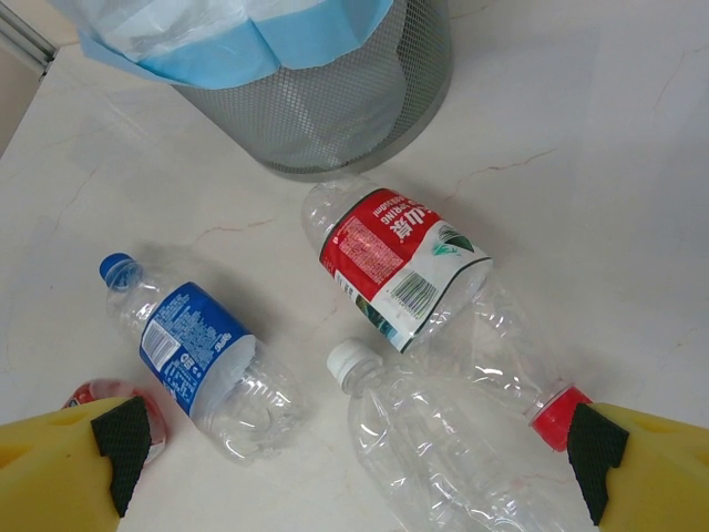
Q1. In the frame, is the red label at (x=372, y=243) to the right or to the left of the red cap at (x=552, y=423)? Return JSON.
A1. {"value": "left"}

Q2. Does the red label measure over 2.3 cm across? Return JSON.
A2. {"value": true}

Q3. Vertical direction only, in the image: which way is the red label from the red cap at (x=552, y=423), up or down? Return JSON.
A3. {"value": "up"}

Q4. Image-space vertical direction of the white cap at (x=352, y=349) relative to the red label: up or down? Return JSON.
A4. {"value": "down"}

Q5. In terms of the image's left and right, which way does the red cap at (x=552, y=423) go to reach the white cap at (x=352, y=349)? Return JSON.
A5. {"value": "left"}

